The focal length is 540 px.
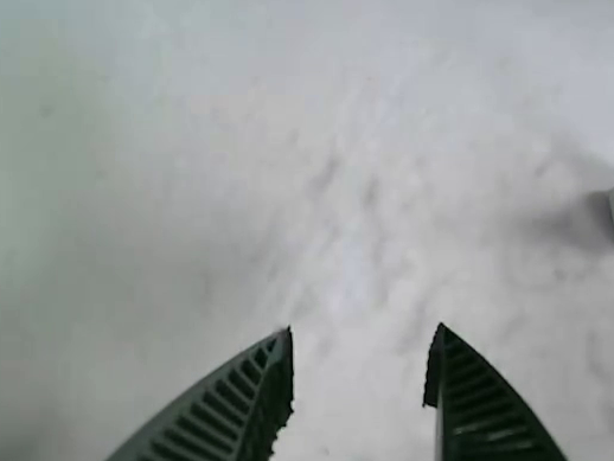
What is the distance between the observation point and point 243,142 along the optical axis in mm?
198

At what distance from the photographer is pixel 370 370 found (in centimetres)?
17.9

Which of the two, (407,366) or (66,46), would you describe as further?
(66,46)

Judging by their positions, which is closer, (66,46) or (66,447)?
(66,447)

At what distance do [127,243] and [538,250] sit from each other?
0.146 meters

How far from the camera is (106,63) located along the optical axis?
8.01 inches

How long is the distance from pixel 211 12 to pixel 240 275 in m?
0.105

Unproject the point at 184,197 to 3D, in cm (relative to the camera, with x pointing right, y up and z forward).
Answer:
(-4.3, 1.2, 19.1)

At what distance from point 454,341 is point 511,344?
0.079m

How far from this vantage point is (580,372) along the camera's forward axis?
0.604 ft

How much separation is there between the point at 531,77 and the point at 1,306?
0.688ft

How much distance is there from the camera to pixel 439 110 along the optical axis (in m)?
0.208

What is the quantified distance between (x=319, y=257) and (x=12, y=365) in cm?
10.4

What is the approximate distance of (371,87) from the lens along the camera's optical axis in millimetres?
209

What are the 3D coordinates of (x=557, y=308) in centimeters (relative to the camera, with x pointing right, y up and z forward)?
(8.8, -2.8, 19.0)

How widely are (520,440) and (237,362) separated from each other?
5.5 centimetres

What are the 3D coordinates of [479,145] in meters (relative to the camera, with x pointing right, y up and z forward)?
(0.065, 0.032, 0.205)

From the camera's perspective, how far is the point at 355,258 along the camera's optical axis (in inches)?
7.44

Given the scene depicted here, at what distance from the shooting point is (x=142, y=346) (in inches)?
6.90

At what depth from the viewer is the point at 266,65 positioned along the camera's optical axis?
208 mm
